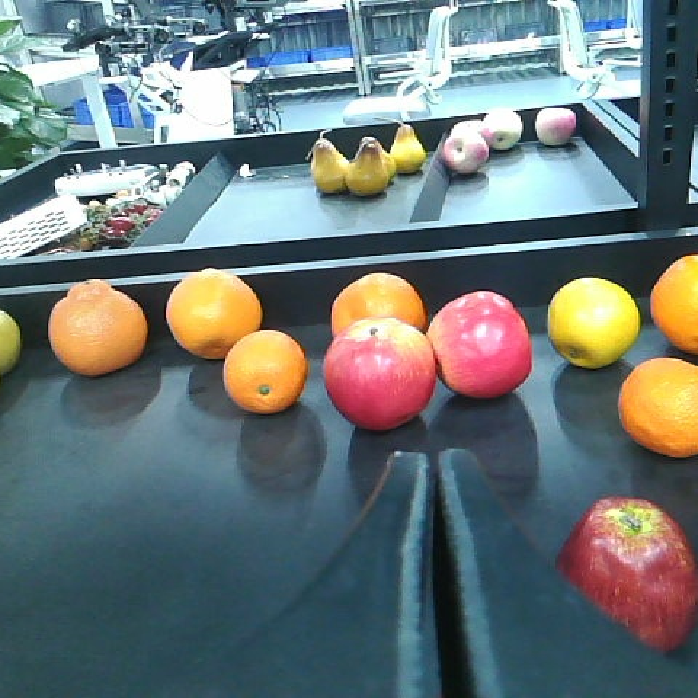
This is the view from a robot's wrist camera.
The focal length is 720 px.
closer to camera: the orange at x=99, y=327 or the red apple at x=480, y=338? The nearer one is the red apple.
How wide does the hand have to open to take the lemon at x=594, y=316? (Unit: cm) About 8.0 cm, judging by the image.
Measure the width of the red apple at x=480, y=338 from the image. (Unit: cm) About 7.9 cm, judging by the image.
Teleop here, how wide is the orange at x=99, y=327 so I can set the jaws? (Unit: cm) 9.2 cm wide.
